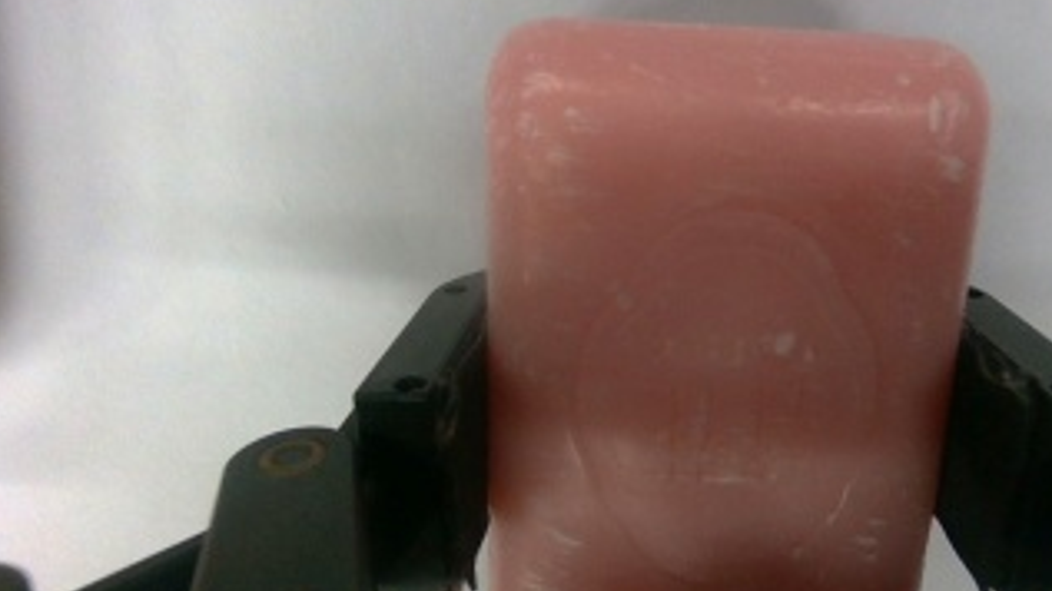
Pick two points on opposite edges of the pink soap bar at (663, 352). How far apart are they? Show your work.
Real size ≈ 4.5 cm
Opposite edges: (488, 345), (949, 365)
Size in the image = √((949 − 488)² + (365 − 345)²) = 461 px
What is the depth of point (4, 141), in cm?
10.3
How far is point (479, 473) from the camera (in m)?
0.08
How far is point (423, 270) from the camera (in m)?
0.11
